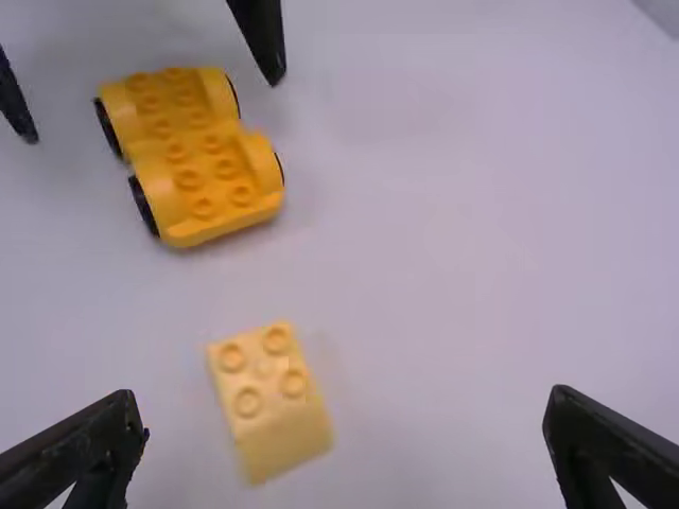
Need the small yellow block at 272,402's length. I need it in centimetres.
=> Best guess, 4.8 centimetres.
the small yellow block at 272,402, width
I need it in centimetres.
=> I'd say 3.1 centimetres.
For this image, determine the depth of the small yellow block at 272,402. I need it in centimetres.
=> 13.9 centimetres or so.
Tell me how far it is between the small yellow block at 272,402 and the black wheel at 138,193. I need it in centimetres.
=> My estimate is 9.7 centimetres.
